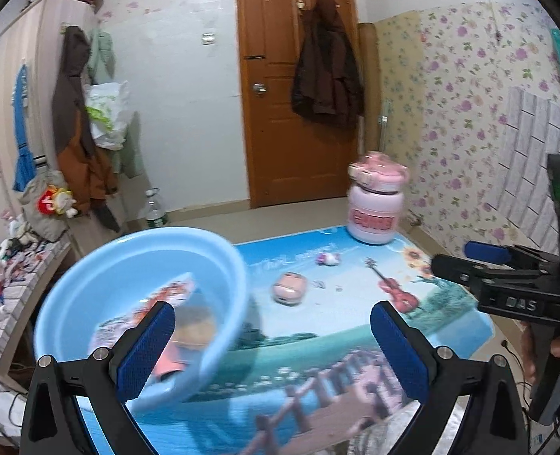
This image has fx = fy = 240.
**Check which of the point at (72, 211) and the point at (102, 238) is farther from the camera.**
The point at (102, 238)

**whether the point at (161, 85) is farther from the viewer than the point at (194, 403)
Reply YES or NO.**
YES

**camera to the point at (241, 240) distance pls
(Unit: centimetres)**
142.5 centimetres

**The point at (359, 115) — depth? (Unit: centimetres)**
154.3 centimetres

**Straight-line distance, the point at (442, 211) to the point at (194, 403)? (Unit: centimetres)**
141.9 centimetres

